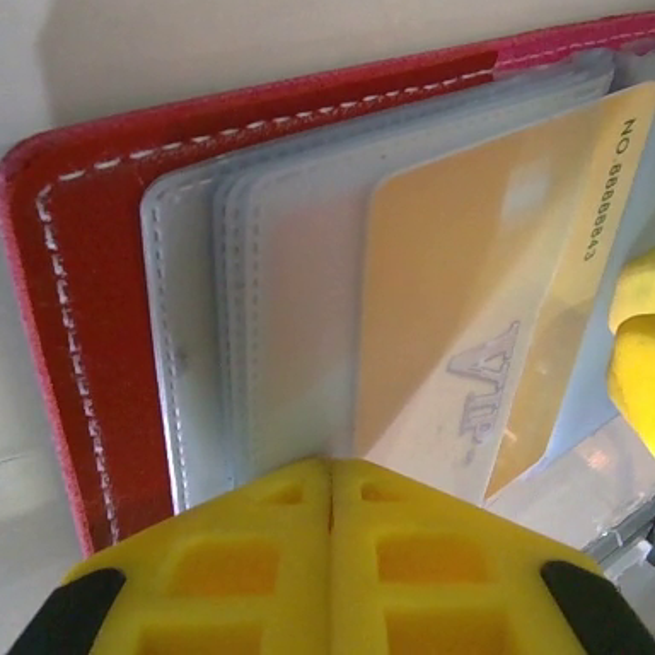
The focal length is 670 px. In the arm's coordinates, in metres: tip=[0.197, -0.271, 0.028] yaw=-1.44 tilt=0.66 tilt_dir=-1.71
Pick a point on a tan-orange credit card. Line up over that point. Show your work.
Tan-orange credit card: pixel (457, 299)
Going straight down, the gripper lands at: (280, 435)
Error right in the picture ≈ 0.023 m
Error up in the picture ≈ 0.022 m
Picture right, in the arm's axes = (cos(yaw), sin(yaw)) = (cos(-1.44), sin(-1.44)) = (0.130, -0.991)
Picture up, in the arm's axes = (-sin(yaw), cos(yaw)) = (0.991, 0.130)
Move = error right · picture right + error up · picture up = 0.023 · (0.130, -0.991) + 0.022 · (0.991, 0.130) = (0.025, -0.020) m
Target = tip + move = (0.197, -0.271) + (0.025, -0.020) = (0.222, -0.291) m
Length of the move = √(0.025² + (-0.020)²) = 0.032 m
Lined up before the move (within 0.02 m)? 0.032 ≥ 0.02, so no
